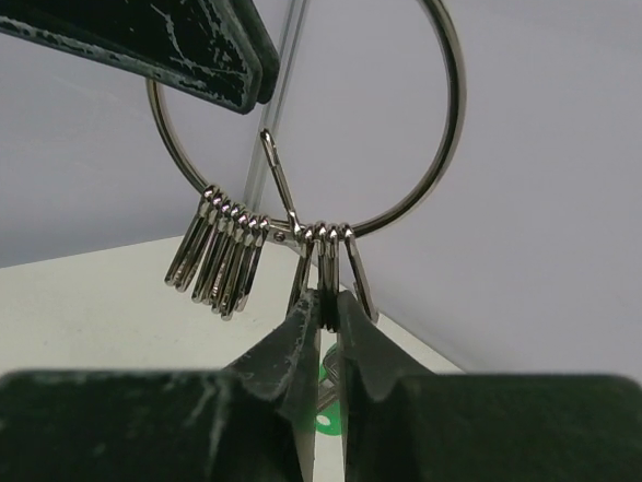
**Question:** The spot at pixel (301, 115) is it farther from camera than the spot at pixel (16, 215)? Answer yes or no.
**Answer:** Yes.

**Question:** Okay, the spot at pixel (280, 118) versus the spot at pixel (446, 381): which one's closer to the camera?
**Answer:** spot at pixel (446, 381)

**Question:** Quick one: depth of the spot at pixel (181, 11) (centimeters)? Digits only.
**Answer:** 10.0

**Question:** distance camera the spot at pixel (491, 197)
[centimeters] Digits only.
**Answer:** 65.5

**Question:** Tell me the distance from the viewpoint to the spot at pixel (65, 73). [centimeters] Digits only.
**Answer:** 60.0

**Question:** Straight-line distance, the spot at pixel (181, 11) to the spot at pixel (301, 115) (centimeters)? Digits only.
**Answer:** 79.4

